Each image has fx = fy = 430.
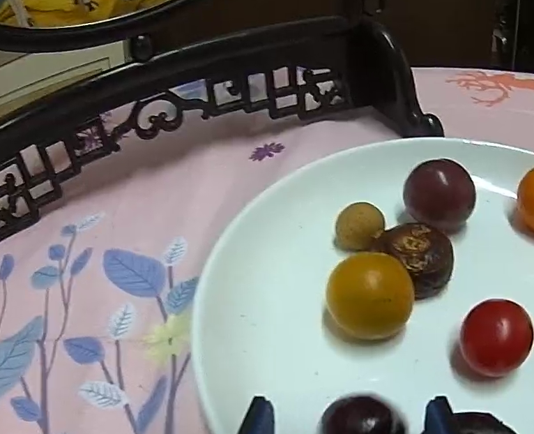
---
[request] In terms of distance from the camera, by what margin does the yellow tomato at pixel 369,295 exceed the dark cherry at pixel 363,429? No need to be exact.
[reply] 4 centimeters, approximately.
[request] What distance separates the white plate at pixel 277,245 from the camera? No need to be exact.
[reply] About 21 centimeters.
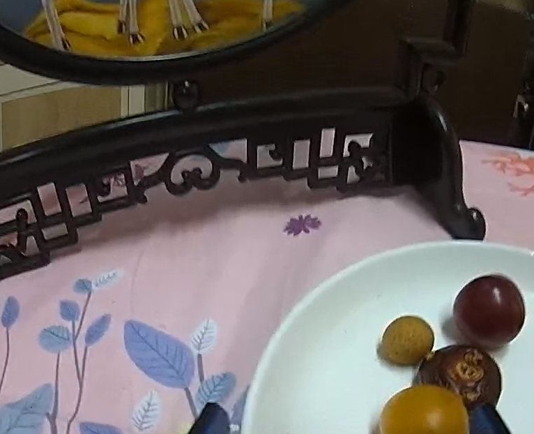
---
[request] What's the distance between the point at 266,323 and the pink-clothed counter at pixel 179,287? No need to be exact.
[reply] Around 6 centimeters.
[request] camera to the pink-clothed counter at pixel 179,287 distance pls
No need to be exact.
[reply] The camera is 26 centimeters from the pink-clothed counter at pixel 179,287.
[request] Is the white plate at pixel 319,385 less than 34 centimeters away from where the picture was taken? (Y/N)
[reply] Y
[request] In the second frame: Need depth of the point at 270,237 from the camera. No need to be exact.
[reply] Around 30 centimeters.
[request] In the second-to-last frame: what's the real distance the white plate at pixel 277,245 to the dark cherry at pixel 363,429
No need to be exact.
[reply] Straight line: 11 centimeters.
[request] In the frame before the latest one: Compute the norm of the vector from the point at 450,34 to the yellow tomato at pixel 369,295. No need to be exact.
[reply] Roughly 97 centimeters.
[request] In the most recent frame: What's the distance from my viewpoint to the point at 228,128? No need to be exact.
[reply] 27 centimeters.
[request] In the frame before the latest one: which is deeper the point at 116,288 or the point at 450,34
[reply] The point at 450,34, I'd say.
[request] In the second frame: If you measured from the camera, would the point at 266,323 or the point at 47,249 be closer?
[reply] That would be the point at 266,323.
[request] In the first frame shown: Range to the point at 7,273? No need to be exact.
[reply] I'd estimate 27 centimeters.
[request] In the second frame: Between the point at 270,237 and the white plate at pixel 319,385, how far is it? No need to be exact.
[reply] The distance is about 14 centimeters.
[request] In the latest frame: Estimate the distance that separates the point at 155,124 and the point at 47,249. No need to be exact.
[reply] Best guess: 11 centimeters.
